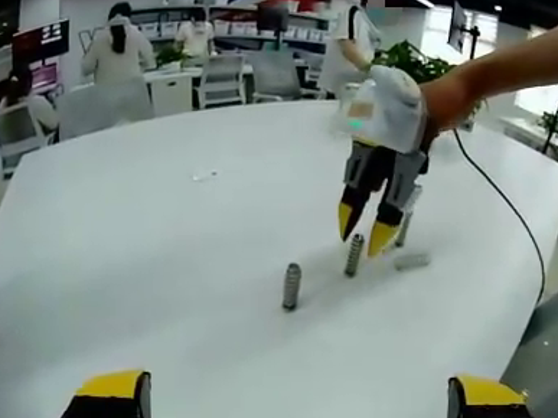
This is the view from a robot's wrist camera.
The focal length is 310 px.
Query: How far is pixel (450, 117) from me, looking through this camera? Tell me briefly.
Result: The range from the camera to pixel (450, 117) is 27.3 cm.
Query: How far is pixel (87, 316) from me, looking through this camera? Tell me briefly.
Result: The range from the camera to pixel (87, 316) is 28.4 cm.
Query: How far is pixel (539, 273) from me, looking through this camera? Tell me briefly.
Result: The range from the camera to pixel (539, 273) is 37.7 cm.
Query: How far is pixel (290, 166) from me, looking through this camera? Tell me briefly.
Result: The range from the camera to pixel (290, 166) is 66.7 cm.
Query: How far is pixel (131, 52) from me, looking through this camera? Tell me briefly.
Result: The range from the camera to pixel (131, 52) is 205.1 cm.
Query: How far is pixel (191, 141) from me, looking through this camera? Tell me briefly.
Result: The range from the camera to pixel (191, 141) is 79.2 cm.
